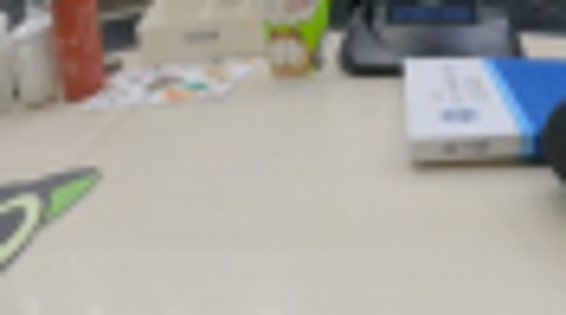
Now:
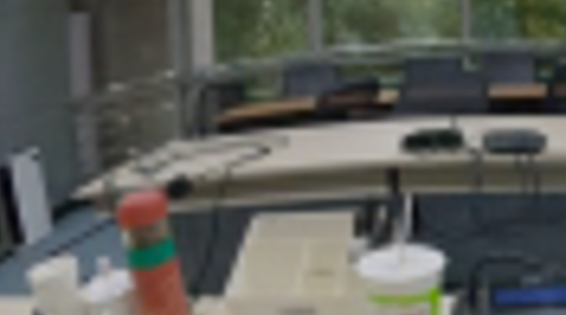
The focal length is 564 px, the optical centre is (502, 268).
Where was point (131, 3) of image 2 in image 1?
out of view
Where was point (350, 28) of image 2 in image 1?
out of view
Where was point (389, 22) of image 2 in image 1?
out of view
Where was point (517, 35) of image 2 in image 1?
out of view
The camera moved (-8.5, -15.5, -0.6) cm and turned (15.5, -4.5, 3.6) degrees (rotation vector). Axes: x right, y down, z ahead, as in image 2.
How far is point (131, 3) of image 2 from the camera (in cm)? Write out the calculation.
Same point in image 1: out of view, so can't triangulate
Estimated depth ≈ 403.4 cm
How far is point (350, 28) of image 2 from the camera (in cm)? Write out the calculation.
Same point in image 1: out of view, so can't triangulate
Estimated depth ≈ 474.4 cm
